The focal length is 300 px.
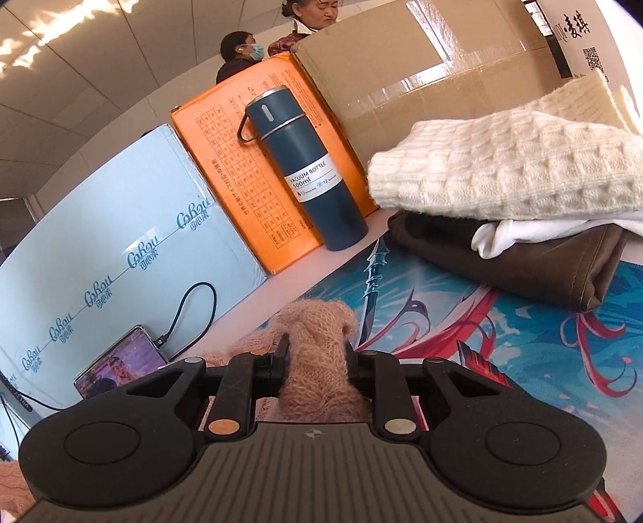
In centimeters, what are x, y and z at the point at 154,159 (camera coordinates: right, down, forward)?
(-21.0, -14.6, 34.6)

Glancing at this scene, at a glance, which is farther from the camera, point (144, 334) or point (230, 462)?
point (144, 334)

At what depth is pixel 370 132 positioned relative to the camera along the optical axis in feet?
1.23

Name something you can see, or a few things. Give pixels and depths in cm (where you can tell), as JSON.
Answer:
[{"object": "printed desk mat", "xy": [502, 334], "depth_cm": 14.7}, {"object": "orange box", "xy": [225, 161], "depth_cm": 38.4}, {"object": "pink sweater", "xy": [314, 322]}, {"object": "blue vacuum bottle", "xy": [306, 169], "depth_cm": 34.6}]

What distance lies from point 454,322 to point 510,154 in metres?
0.11

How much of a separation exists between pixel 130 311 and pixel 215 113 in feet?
0.97

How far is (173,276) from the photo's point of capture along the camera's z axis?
1.232 ft

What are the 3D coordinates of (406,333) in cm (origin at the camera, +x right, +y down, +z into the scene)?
(6.6, 4.5, 19.8)

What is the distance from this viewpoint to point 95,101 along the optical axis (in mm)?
2275

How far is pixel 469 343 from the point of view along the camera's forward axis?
6.22 inches

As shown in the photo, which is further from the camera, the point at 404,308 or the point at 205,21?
the point at 205,21

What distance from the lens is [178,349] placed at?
0.38 metres

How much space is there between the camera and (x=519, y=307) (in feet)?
0.50

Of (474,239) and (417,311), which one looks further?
(417,311)

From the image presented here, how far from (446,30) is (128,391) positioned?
50.4 centimetres

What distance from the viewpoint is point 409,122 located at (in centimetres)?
36.4

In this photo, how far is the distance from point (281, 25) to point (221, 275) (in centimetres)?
441.1

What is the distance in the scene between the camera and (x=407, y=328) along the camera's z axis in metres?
0.20
